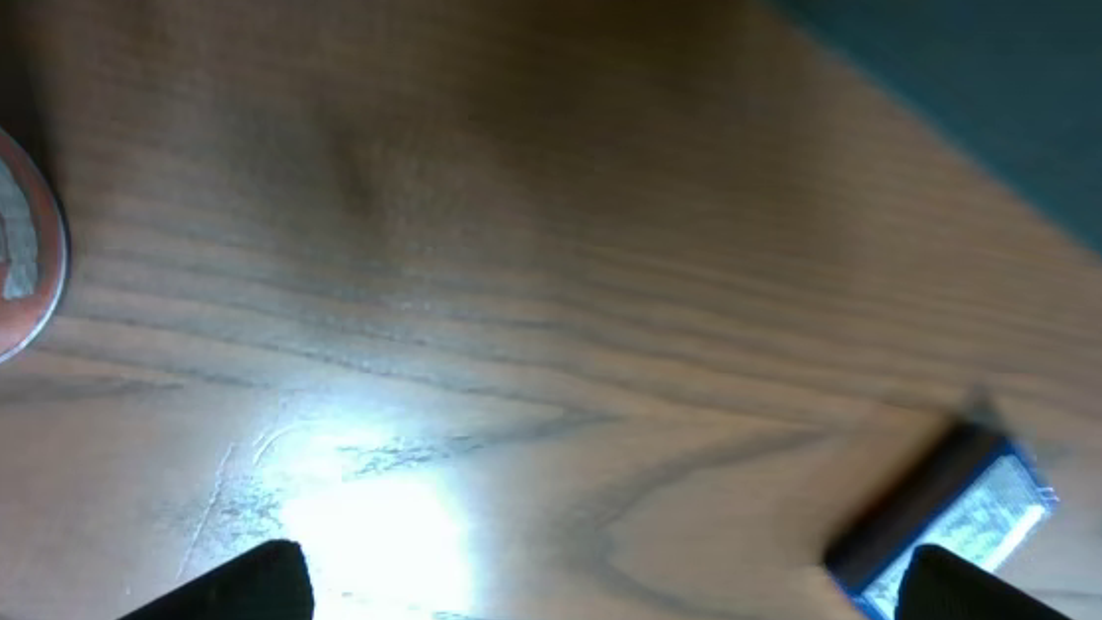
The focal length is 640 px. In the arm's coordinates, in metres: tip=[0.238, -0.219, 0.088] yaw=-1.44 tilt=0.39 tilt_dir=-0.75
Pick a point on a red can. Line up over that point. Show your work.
Red can: at (12, 220)
Going straight down, the gripper lands at: (493, 399)
Offset right in the picture ~ -0.100 m
Offset up in the picture ~ 0.052 m
Picture right, in the arm's axes = (cos(yaw), sin(yaw)) = (cos(-1.44), sin(-1.44)) = (0.130, -0.991)
Picture up, in the arm's axes = (-sin(yaw), cos(yaw)) = (0.991, 0.130)
Move = offset right * picture right + offset up * picture up = -0.100 * (0.130, -0.991) + 0.052 * (0.991, 0.130) = (0.039, 0.106) m
New position = tip + move = (0.238, -0.219) + (0.039, 0.106) = (0.277, -0.113) m
Distance to move = sqrt(0.039**2 + 0.106**2) = 0.113 m
Already lined up (within 0.02 m)? 0.113 >= 0.02, so no
